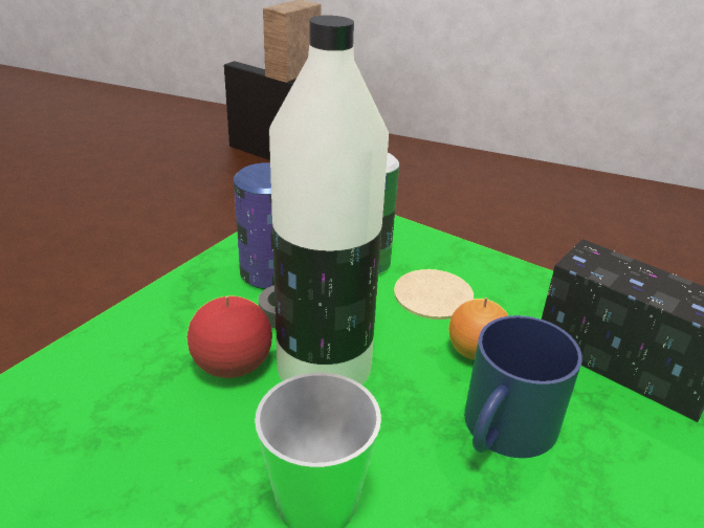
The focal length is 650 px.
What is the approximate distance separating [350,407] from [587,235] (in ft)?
7.555

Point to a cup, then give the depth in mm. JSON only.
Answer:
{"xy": [317, 435], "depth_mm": 493}

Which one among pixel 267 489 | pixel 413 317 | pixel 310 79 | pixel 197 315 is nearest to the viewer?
pixel 310 79

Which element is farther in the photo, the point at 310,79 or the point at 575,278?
the point at 575,278

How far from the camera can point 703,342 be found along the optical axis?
53.1 centimetres

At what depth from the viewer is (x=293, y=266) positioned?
19.95 inches

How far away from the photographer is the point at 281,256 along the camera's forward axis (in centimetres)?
51.3

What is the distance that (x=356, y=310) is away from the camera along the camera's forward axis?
0.532 metres

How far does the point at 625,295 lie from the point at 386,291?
0.254 m

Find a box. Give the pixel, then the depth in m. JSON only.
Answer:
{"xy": [644, 326], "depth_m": 0.560}

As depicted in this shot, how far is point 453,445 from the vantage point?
53.6 centimetres

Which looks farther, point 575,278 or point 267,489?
point 575,278

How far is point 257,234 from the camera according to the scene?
2.181 ft

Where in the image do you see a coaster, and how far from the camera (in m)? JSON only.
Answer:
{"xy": [432, 293], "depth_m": 0.705}

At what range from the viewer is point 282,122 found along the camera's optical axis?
0.461 m

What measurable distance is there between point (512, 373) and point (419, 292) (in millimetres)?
158

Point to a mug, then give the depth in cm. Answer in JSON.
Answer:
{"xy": [521, 399], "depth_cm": 49.2}

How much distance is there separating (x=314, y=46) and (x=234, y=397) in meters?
0.305

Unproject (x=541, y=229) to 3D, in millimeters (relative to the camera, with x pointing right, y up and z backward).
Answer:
(760, 137, -2581)

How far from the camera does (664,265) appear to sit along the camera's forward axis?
7.867ft

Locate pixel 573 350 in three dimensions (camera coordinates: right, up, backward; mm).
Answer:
(180, -70, -521)
